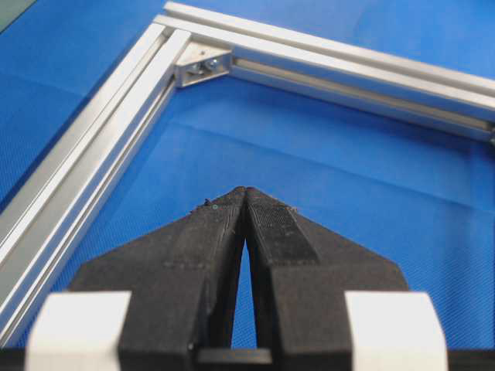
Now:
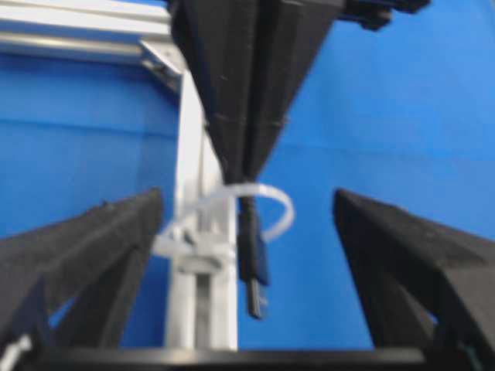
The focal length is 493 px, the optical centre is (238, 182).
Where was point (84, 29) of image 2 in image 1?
[444, 99]
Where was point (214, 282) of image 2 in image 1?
out of view
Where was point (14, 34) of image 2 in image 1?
[369, 92]
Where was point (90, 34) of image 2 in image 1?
[446, 104]
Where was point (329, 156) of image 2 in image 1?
out of view
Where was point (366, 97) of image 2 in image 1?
out of view
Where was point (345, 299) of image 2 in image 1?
out of view
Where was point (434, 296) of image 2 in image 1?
on the gripper
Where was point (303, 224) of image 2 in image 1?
out of view
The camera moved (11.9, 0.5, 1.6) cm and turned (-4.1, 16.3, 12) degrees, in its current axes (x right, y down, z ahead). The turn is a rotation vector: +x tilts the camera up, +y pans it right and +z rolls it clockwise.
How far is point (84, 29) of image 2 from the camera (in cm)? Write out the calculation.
In image 1: (444, 99)
Lens distortion: small
Corrected for the turn = (444, 99) rotated by (4.1, -16.3, -12) degrees = (272, 44)
Disparity in x = 272 - 84 = 188 px
Pixels from centre = 272 - 238 = 34 px
Depth = (focal length * move right - pixels from centre * move ahead) / disparity = (493 * 11.9 - 34 * 1.6) / 188 = (5866.7 - 54.4) / 188 = 5812.3 / 188 = 30.9 cm
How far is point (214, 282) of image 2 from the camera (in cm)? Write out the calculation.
In image 1: out of view, so can't triangulate
Depth ≈ 22.4 cm
